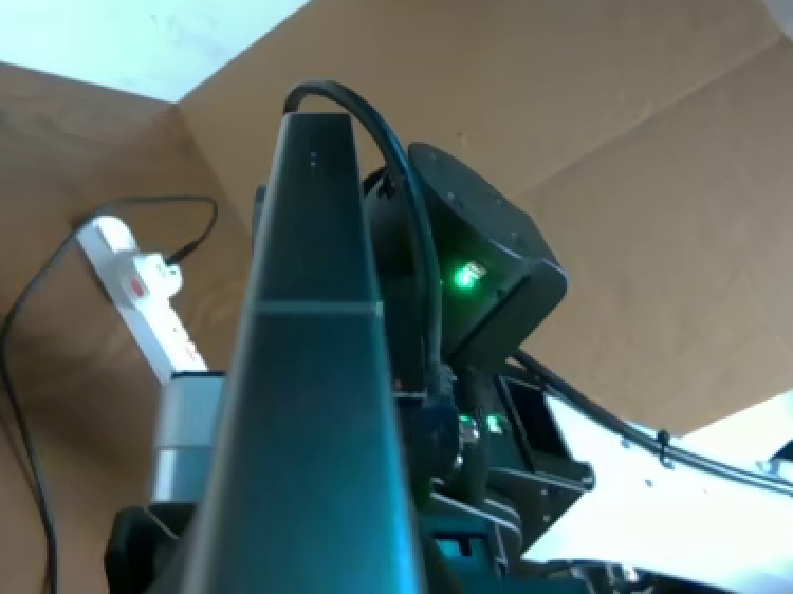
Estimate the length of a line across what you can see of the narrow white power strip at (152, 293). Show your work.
Real size ≈ 6.8 cm
Opposite edges: (121, 312), (181, 277)
Apparent size = sqrt((181 - 121)^2 + (312 - 277)^2) = 69 px
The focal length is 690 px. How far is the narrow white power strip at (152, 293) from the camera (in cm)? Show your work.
Distance = focal length * real size / apparent size = 690 * 6.8 / 69 = 68.0 cm
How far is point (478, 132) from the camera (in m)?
0.995
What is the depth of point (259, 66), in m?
1.093
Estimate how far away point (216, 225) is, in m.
1.025
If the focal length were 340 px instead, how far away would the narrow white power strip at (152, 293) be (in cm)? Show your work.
Distance = focal length * real size / apparent size = 340 * 6.8 / 69 = 33.5 cm
